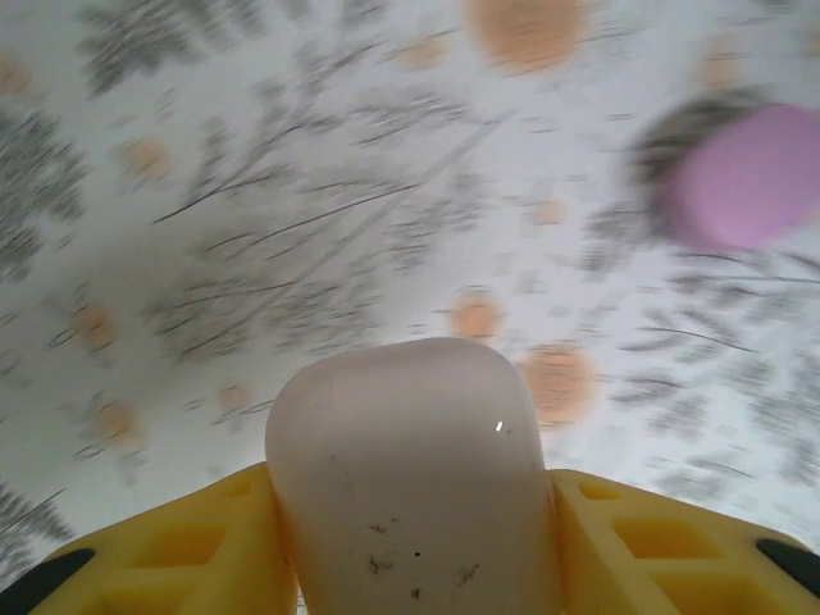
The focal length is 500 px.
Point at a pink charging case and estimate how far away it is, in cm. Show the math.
Position in the image: (747, 186)
Opposite edges: (721, 131), (780, 234)
Apparent size = sqrt((780 - 721)**2 + (234 - 131)**2) = 119 px
Actual size ~ 4.1 cm
Depth = focal length * actual size / apparent size = 500 * 4.1 / 119 = 17.2 cm
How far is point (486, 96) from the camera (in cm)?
18.9
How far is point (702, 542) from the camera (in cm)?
6.5
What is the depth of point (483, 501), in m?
0.074
